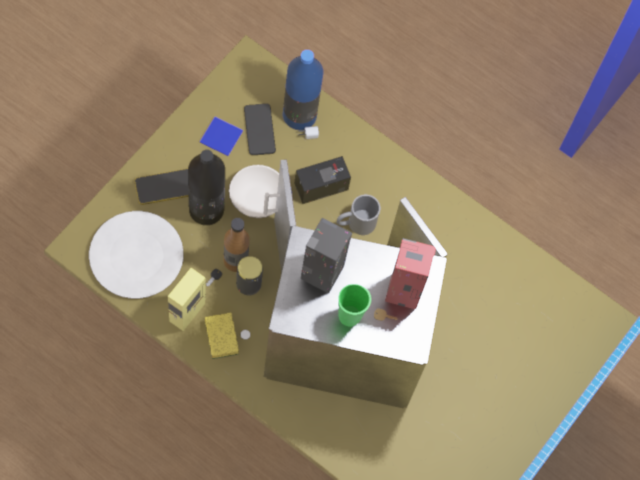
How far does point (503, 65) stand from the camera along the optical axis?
4.798 metres

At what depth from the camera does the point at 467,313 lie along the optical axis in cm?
375.4

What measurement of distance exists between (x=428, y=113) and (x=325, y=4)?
488 millimetres

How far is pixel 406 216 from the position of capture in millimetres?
3494

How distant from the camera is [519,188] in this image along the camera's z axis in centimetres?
464.1

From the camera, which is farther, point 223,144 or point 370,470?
point 223,144

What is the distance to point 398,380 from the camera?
3.467 meters

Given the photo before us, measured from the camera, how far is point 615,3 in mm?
4913

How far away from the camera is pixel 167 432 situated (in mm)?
4280

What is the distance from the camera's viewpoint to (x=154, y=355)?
4.362 meters

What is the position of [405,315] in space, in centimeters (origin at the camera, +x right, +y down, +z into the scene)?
(18.7, 16.5, 336.8)

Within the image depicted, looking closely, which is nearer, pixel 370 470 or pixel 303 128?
pixel 370 470

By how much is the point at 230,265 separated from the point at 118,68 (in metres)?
1.209

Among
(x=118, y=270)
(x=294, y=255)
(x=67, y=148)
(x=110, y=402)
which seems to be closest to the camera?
(x=294, y=255)

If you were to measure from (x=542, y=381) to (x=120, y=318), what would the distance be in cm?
131.1

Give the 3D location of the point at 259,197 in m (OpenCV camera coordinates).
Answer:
(-0.150, -0.106, 3.828)

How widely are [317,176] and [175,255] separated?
1.303 ft
